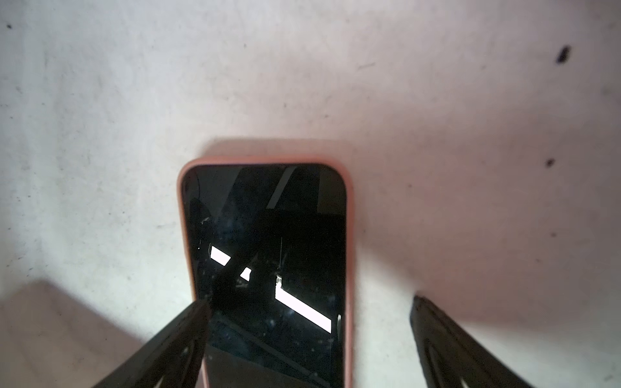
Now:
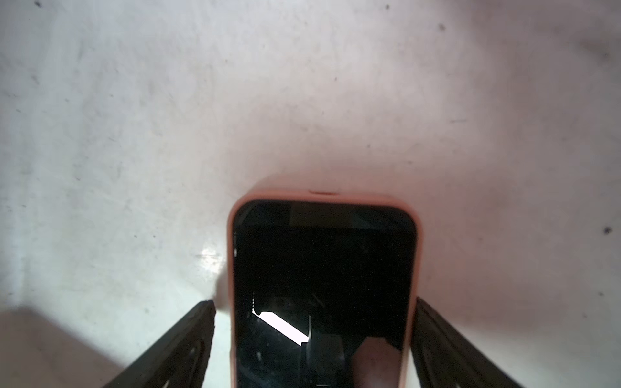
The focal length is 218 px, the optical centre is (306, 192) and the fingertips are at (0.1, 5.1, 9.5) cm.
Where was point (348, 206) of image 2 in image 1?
[277, 166]
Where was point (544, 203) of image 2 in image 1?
[472, 141]
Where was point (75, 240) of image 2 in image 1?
[68, 221]
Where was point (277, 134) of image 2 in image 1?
[203, 107]
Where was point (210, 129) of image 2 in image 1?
[150, 111]
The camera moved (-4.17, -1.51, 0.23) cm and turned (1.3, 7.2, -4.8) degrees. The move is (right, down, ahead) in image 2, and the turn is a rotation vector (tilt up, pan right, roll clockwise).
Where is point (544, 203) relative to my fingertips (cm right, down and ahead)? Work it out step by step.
In image 1: (472, 141)
Lens distortion: small
Corrected for the turn = (472, 141) rotated by (-1.3, -7.2, 4.8) degrees = (435, 162)
Shift in x = 435 - 544 = -109 px
Pixels from centre = 435 - 306 = 129 px
Depth = (focal length * move right - pixels from centre * move ahead) / shift = (218 * (-4.17) - 129 * 0.23) / (-109) = (-909.06 - 29.67) / (-109) = -938.73 / (-109) = 8.6 cm
Right of the camera = (x - centre x) * depth / focal length = (544 - 306) * 8.6 / 218 = 9.4 cm
Down from the camera = (y - centre y) * depth / focal length = (203 - 192) * 8.6 / 218 = 0.4 cm
From the fingertips = (right, down, depth) - fingertips = (9.4, 0.4, 8.6) - (0.1, 5.1, 9.5) = (9.3, -4.7, -0.9) cm
Between the fingers? no
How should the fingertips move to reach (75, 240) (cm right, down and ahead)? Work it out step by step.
In image 1: (68, 221)
Lens distortion: small
Corrected for the turn = (68, 221) rotated by (-1.3, -7.2, 4.8) degrees = (-5, 207)
Shift in x = -5 - 75 = -80 px
Pixels from centre = -5 - 306 = -311 px
Depth = (focal length * move right - pixels from centre * move ahead) / shift = (218 * (-4.17) - (-311) * 0.23) / (-80) = (-909.06 - (-71.53)) / (-80) = -837.53 / (-80) = 10.5 cm
Right of the camera = (x - centre x) * depth / focal length = (75 - 306) * 10.5 / 218 = -11.1 cm
Down from the camera = (y - centre y) * depth / focal length = (240 - 192) * 10.5 / 218 = 2.3 cm
From the fingertips = (right, down, depth) - fingertips = (-11.1, 2.3, 10.5) - (0.1, 5.1, 9.5) = (-11.2, -2.8, 1.0) cm
Between the fingers? no
